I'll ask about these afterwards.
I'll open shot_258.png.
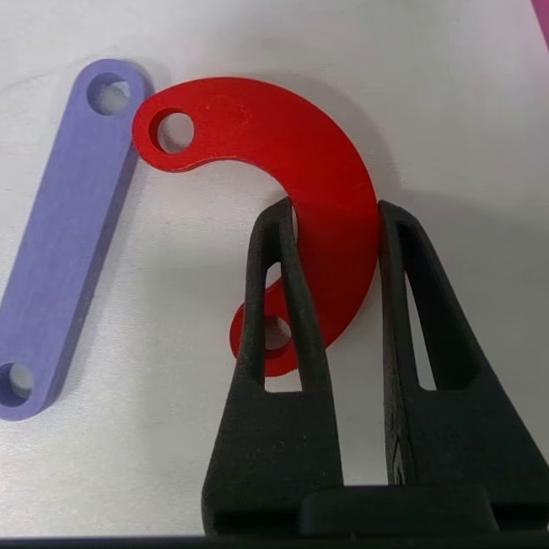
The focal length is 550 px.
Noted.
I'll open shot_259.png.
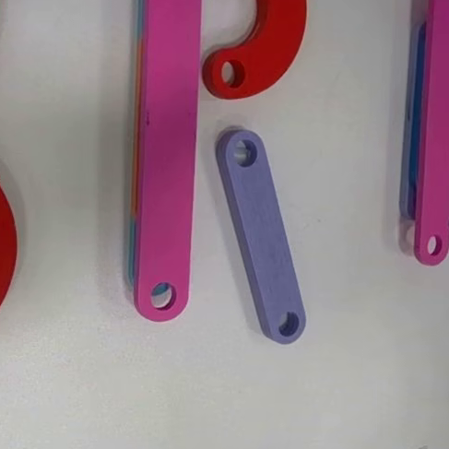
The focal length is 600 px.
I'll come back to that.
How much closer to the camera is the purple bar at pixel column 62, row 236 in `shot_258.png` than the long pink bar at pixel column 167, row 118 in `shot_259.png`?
0.073 m
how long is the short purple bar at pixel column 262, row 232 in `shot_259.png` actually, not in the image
about 0.088 m
